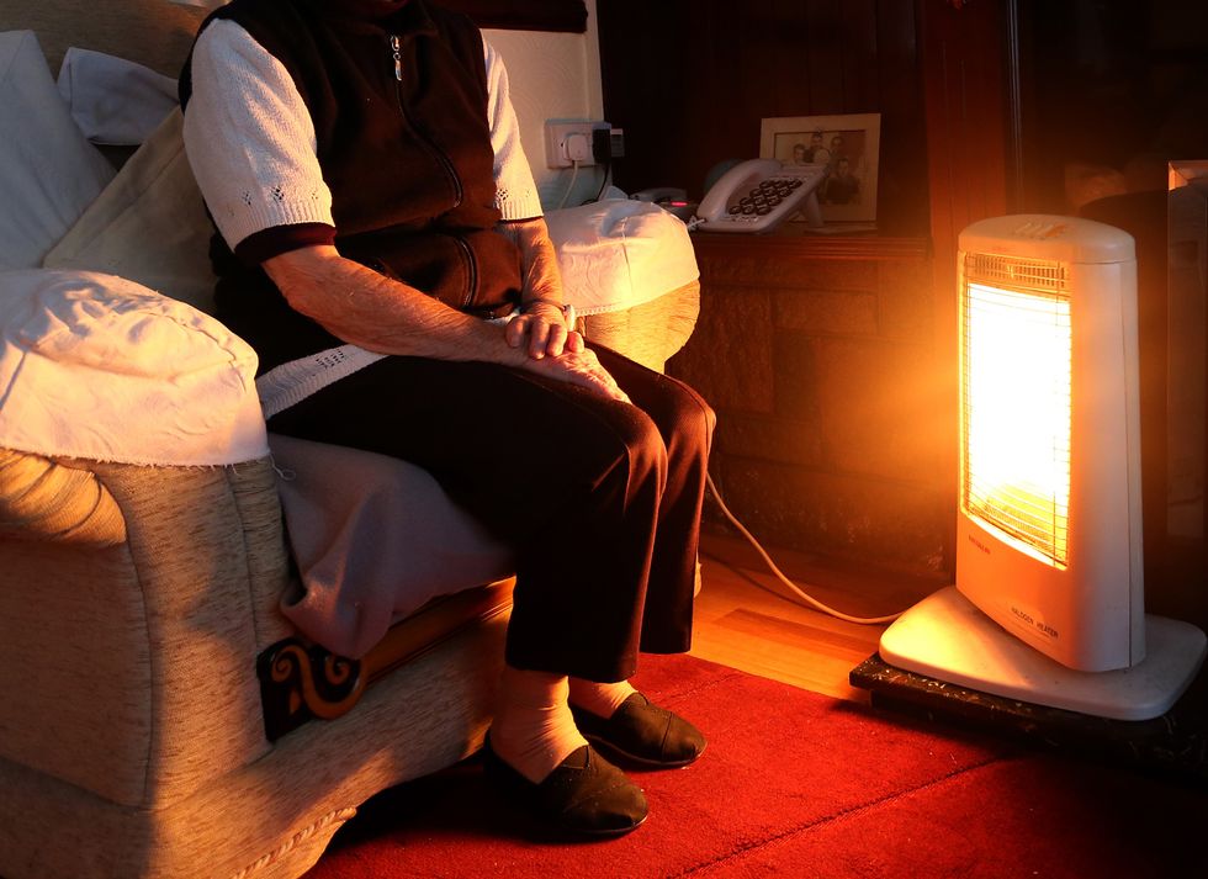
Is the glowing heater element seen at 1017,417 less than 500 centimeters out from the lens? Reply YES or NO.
YES
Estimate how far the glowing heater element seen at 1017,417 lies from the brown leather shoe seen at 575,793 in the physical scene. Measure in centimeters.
~73.4 centimeters
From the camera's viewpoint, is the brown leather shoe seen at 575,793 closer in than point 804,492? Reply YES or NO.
YES
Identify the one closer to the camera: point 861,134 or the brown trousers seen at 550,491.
the brown trousers seen at 550,491
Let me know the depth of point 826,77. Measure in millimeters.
~3272 millimeters
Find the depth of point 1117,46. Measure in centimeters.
~265.9 centimeters
